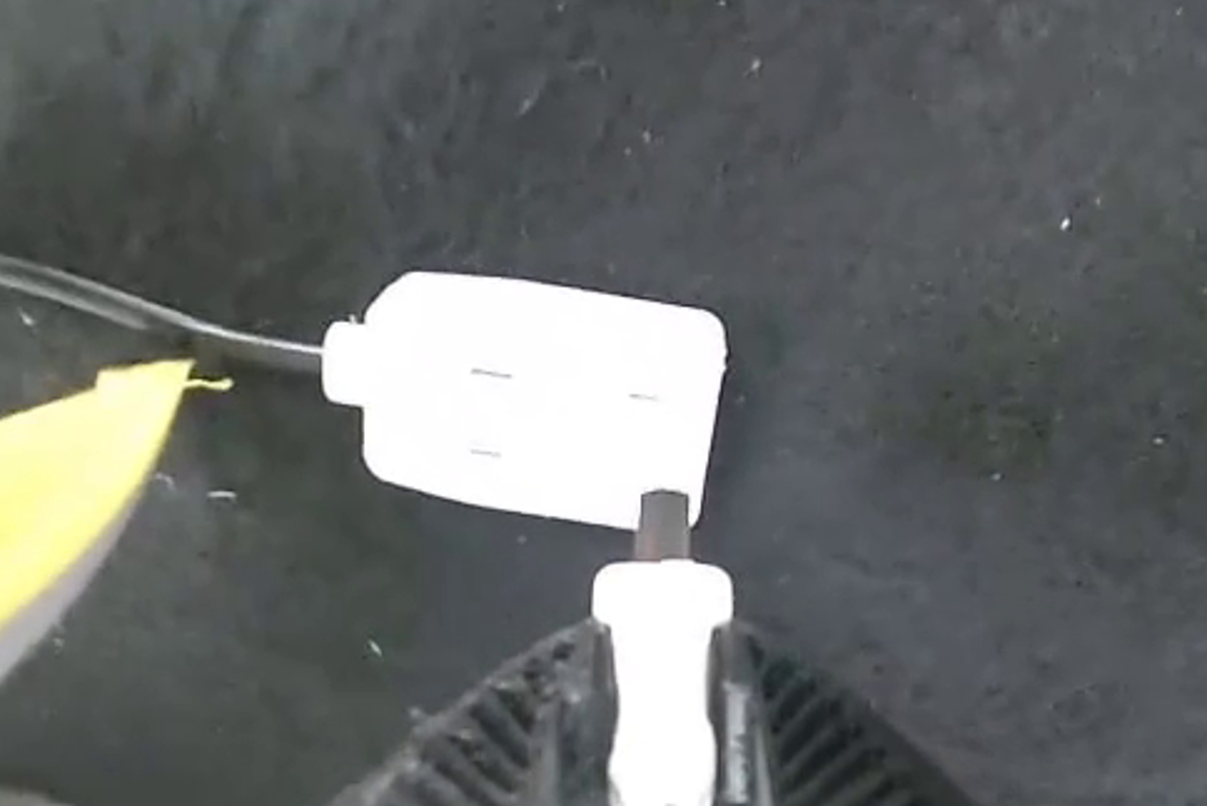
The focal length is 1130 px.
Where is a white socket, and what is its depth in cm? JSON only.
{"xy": [537, 400], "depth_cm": 15.8}
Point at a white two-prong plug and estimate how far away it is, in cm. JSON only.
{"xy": [659, 749], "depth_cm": 12.5}
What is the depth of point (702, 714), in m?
0.13
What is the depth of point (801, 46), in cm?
14.9
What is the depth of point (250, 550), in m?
0.19
